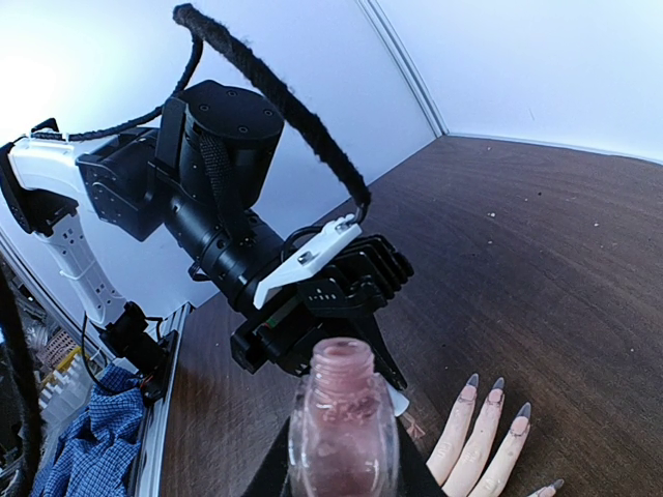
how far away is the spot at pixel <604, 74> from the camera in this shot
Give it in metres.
about 0.315 metres
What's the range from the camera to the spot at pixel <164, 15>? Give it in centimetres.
about 54.8 centimetres
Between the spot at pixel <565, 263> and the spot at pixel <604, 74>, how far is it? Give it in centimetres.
about 26.5 centimetres
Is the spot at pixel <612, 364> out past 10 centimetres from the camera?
yes
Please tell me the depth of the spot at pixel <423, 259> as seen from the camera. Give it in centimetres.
about 42.2 centimetres
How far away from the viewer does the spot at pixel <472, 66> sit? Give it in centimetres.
about 54.8 centimetres
